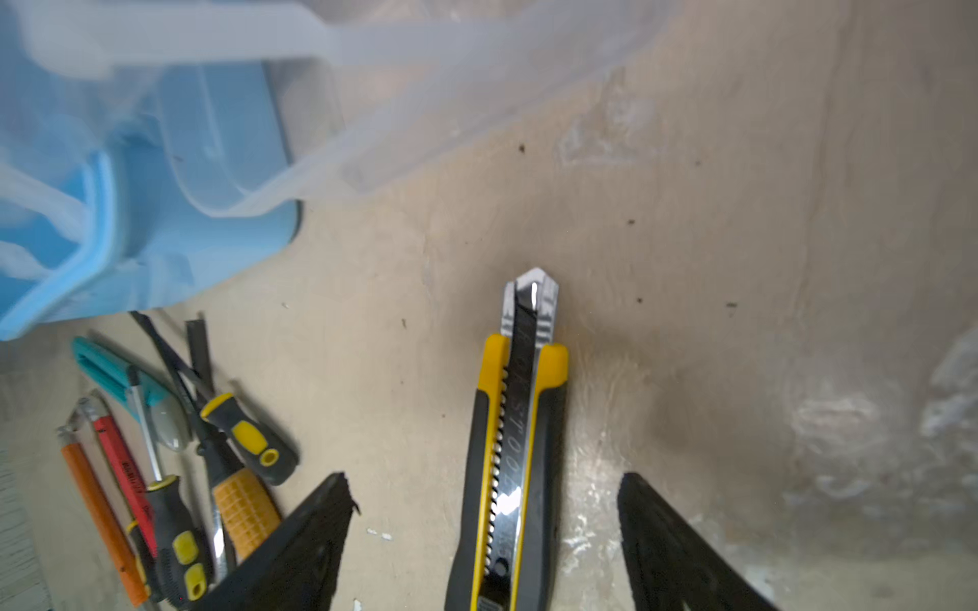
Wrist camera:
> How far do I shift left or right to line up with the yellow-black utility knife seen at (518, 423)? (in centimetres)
For the yellow-black utility knife seen at (518, 423): 1.4 centimetres to the right.
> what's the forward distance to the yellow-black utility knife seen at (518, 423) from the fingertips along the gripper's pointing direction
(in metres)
It's 0.028 metres.
